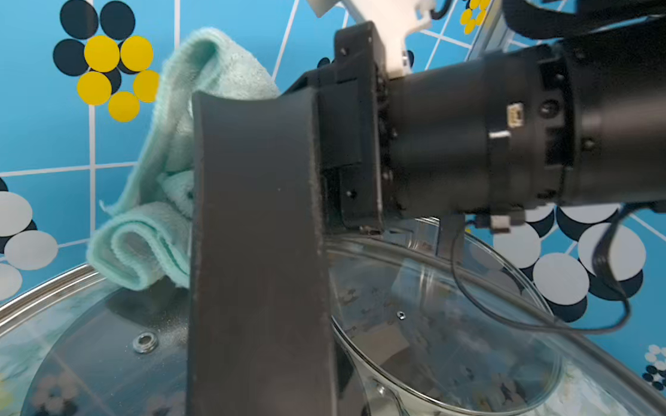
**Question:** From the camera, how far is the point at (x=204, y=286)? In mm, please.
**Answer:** 94 millimetres

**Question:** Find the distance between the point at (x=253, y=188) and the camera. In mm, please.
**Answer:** 103 millimetres

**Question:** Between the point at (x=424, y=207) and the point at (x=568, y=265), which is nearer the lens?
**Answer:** the point at (x=424, y=207)

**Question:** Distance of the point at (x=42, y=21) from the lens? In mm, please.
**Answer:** 330 millimetres

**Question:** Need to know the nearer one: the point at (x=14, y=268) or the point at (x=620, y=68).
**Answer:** the point at (x=620, y=68)

